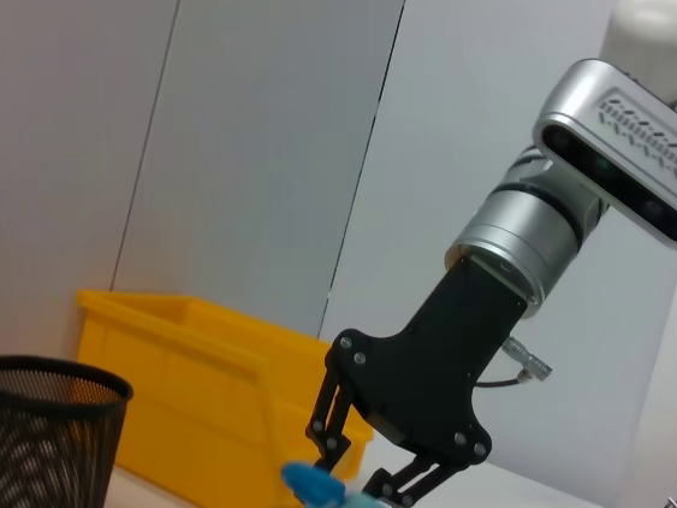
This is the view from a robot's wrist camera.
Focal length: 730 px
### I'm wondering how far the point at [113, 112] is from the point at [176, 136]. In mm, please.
76

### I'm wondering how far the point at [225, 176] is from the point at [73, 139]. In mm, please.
190

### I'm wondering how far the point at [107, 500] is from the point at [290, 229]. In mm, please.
417

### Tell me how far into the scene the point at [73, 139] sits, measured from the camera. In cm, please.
54.8

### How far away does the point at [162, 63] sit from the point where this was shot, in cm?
60.8

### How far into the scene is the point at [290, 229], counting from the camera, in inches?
33.6

